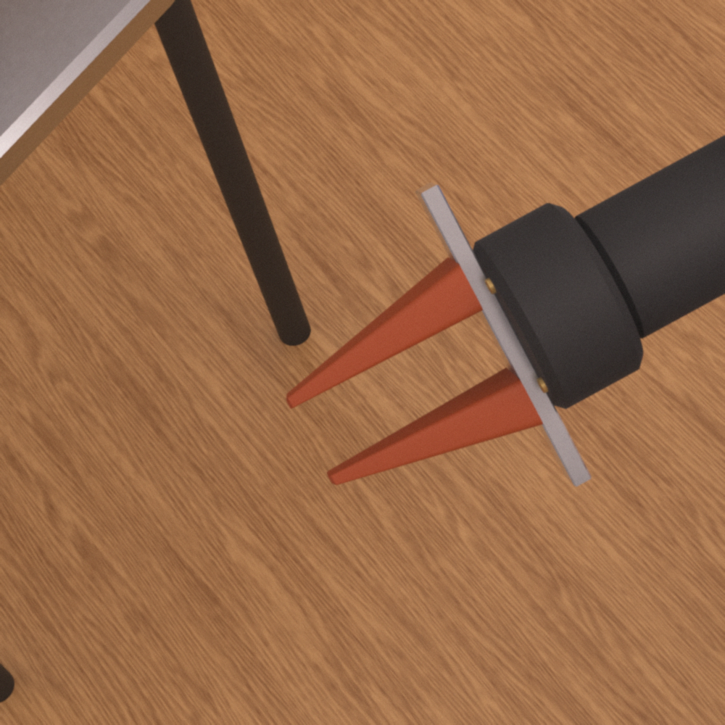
The distance between the camera and the spot at (293, 377) comes out to 1.48 meters.
Measured point to point, the spot at (380, 477) and the spot at (721, 544) are 0.27 meters apart.
Relative to the camera, the spot at (712, 657) sits at a depth of 1.30 meters.
The estimated distance from the spot at (293, 377) to the spot at (343, 187) is 0.20 meters.
Looking through the camera, the spot at (497, 710) is about 1.31 meters away.
Out of the spot at (498, 377) and the spot at (343, 187), closest to the camera is the spot at (498, 377).
The depth of the spot at (721, 544) is 1.34 meters.
Measured point to point, the spot at (498, 377) and the spot at (712, 657) are 0.81 meters apart.
